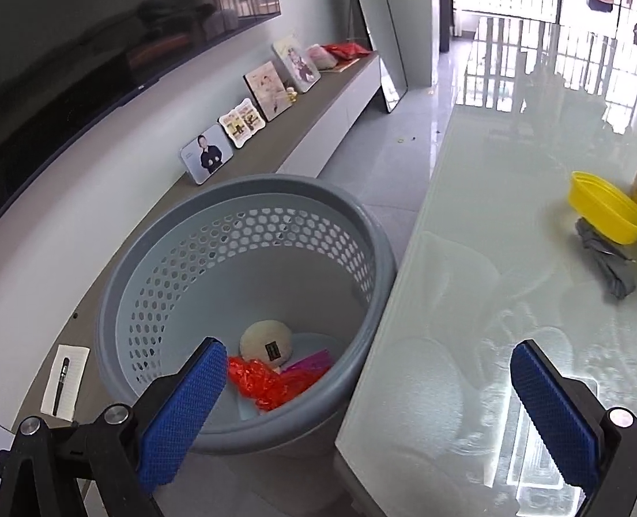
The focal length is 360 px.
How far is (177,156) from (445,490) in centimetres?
107.9

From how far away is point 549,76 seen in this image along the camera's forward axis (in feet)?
1.348

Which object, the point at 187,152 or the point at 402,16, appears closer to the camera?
the point at 187,152

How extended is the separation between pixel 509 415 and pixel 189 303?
1.148 ft

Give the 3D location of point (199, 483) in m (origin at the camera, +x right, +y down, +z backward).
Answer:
(-0.268, 0.473, -0.611)

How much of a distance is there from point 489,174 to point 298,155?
0.884m

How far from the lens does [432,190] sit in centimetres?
26.6

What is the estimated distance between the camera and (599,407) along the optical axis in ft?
0.196

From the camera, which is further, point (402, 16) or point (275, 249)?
point (402, 16)

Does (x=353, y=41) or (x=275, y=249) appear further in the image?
(x=353, y=41)

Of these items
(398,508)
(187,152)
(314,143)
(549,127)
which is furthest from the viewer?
(314,143)

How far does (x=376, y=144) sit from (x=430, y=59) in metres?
0.899

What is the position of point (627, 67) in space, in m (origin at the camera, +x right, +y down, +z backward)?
(0.648, -0.415, -0.453)

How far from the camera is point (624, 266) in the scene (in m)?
0.164

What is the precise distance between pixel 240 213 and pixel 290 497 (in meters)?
0.370

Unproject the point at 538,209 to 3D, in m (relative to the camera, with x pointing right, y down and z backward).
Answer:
(0.167, -0.037, -0.232)

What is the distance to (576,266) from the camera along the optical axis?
191 millimetres

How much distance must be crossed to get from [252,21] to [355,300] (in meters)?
1.088

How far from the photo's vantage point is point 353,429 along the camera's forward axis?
0.160 meters

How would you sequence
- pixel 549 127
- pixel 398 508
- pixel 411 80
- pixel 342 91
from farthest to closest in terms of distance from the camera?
pixel 411 80
pixel 342 91
pixel 549 127
pixel 398 508

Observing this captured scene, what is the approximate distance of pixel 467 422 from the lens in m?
0.149

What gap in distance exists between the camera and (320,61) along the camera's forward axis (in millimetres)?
1412

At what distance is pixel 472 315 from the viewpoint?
0.188 m
